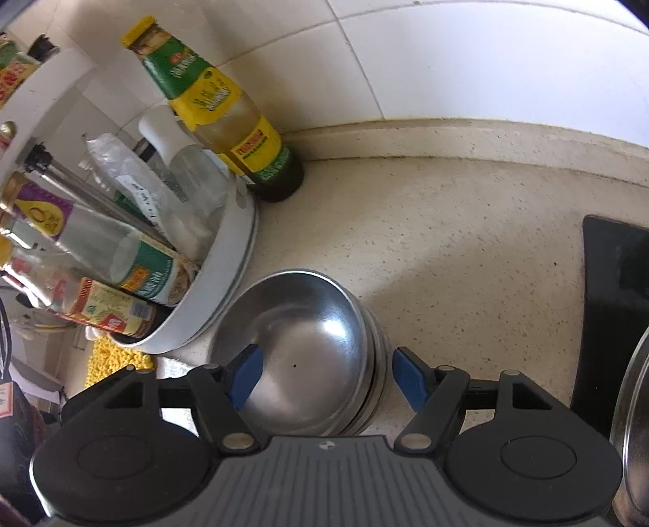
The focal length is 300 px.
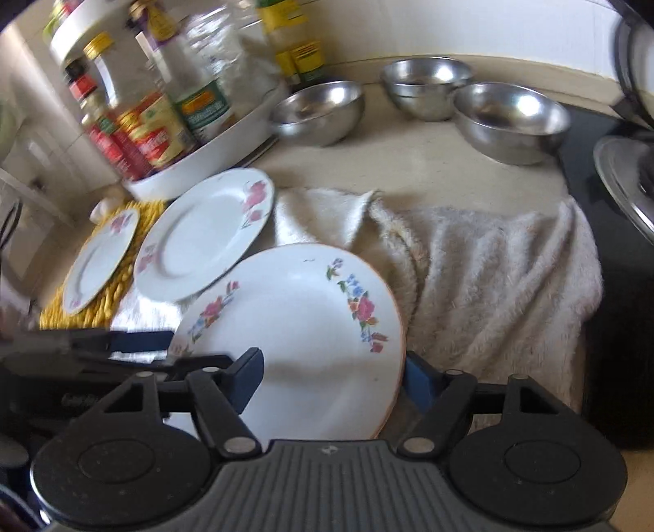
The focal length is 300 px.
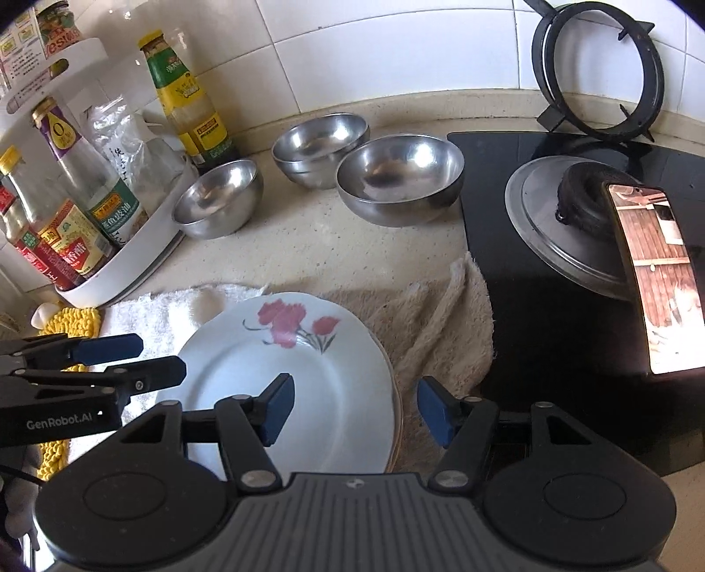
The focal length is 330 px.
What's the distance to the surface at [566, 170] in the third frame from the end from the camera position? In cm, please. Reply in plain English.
Depth: 21.4 cm.
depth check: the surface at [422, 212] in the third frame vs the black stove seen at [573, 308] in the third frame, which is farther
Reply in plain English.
That would be the surface at [422, 212] in the third frame.
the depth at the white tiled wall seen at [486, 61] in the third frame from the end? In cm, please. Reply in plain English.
Maybe 17.1 cm.
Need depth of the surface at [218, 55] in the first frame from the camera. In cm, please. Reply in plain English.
I'd say 24.0 cm.
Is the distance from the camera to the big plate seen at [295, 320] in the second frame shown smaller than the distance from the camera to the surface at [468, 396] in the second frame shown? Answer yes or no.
no
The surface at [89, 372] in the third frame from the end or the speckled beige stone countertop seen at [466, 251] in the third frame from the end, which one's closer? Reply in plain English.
The nearer one is the speckled beige stone countertop seen at [466, 251] in the third frame from the end.
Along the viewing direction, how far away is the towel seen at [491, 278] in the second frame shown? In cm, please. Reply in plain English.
17.6 cm or so.
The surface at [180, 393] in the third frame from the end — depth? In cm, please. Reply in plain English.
It's 8.1 cm away.
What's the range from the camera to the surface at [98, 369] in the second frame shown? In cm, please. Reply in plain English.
Approximately 10.7 cm.
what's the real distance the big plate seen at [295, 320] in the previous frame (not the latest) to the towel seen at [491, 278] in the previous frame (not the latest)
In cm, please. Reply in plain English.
Roughly 13.0 cm.
